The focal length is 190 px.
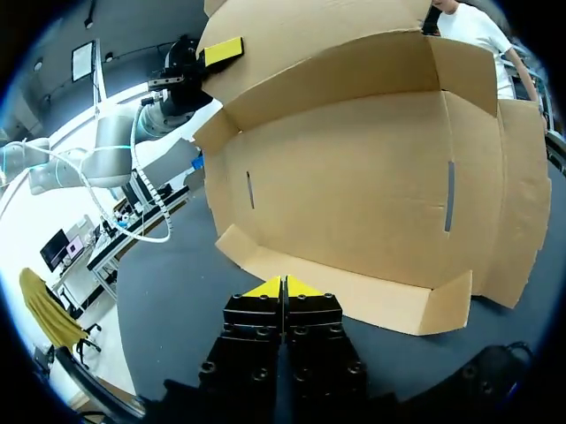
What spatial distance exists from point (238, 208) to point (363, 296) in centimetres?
17.3

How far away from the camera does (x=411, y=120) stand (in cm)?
8.5

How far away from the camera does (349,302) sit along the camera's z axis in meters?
0.127

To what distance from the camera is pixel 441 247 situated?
9.1cm

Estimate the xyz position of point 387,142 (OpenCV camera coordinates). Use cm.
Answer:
(6.6, -4.5, 10.1)

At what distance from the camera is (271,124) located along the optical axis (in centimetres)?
16.1

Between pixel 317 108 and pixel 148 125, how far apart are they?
0.323m

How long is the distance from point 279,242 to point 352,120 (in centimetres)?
14.3

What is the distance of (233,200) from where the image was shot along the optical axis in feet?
0.758

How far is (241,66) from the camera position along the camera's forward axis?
0.421ft

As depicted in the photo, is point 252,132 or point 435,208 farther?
point 252,132

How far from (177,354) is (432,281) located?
0.229 meters

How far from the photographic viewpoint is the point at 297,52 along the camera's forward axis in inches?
3.71

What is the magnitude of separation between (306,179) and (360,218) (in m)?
0.054

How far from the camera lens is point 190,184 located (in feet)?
5.106

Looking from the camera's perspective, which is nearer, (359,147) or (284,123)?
(359,147)

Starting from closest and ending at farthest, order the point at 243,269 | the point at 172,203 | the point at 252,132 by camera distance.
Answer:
the point at 252,132 → the point at 243,269 → the point at 172,203

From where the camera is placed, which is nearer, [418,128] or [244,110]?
[418,128]

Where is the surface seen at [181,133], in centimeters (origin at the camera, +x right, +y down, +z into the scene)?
(-184.0, -139.9, 275.2)

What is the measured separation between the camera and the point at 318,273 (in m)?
0.165

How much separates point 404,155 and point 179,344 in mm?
246

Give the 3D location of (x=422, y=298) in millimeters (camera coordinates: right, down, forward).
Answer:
(101, 64, 99)

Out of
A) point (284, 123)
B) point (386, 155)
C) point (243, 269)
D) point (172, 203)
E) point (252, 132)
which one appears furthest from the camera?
point (172, 203)
